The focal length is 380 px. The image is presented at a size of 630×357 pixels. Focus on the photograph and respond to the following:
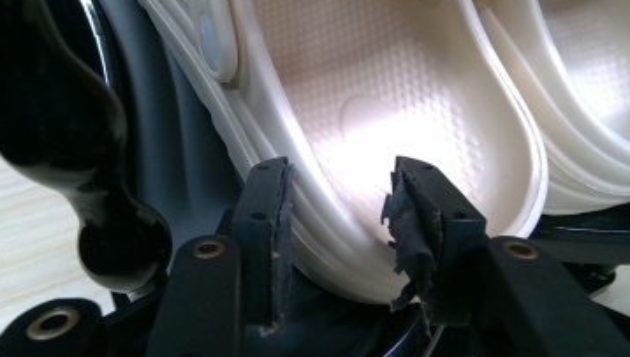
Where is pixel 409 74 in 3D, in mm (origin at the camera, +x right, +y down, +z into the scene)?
(36, -39, 145)

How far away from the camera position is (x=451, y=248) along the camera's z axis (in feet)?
0.238

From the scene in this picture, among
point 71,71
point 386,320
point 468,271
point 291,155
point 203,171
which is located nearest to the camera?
point 71,71

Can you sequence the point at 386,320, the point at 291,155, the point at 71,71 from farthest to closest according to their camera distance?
the point at 386,320 > the point at 291,155 > the point at 71,71

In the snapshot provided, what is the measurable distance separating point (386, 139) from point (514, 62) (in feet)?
0.172

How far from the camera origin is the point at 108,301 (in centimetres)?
25.1

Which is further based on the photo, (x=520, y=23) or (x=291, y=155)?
(x=520, y=23)

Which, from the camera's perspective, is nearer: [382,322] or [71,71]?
[71,71]

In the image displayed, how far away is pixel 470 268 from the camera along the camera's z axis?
0.239ft

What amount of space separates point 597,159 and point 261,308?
12.8cm

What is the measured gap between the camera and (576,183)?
14.0 cm

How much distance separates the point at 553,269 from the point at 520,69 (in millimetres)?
93

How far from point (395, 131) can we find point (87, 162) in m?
0.105

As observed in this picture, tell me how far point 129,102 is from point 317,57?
8.2cm

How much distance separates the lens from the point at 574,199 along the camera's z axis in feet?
0.478

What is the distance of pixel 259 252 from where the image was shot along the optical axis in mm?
72

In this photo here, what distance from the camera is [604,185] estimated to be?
139 mm

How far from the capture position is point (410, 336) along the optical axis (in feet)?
0.423

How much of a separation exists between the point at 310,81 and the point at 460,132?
0.057 meters

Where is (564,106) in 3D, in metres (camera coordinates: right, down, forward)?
(0.086, -0.025, 0.131)

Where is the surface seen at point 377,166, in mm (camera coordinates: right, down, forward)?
(21, -4, 130)

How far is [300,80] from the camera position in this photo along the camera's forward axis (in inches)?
5.66

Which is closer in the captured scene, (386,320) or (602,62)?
(386,320)
